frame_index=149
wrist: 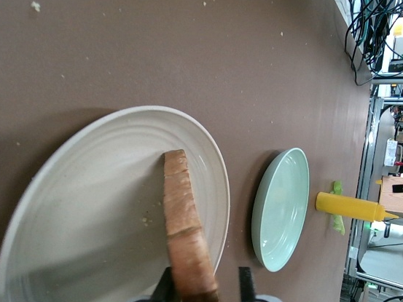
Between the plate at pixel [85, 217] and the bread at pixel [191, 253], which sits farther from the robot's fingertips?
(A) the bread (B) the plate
B
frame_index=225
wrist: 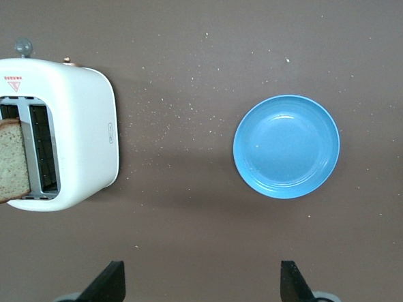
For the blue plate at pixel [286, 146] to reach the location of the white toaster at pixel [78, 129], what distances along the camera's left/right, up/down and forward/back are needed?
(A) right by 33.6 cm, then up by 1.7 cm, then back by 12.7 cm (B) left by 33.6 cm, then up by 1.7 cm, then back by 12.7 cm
B
